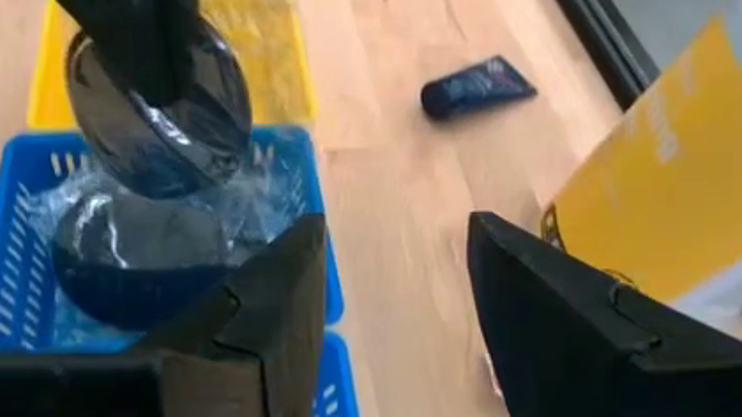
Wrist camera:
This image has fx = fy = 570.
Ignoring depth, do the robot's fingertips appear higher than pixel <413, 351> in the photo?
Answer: yes
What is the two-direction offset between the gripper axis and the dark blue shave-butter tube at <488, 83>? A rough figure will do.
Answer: 4 inches to the right, 2 inches down
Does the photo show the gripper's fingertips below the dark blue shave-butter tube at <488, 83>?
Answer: yes
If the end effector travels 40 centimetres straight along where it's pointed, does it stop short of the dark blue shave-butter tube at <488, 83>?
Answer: no
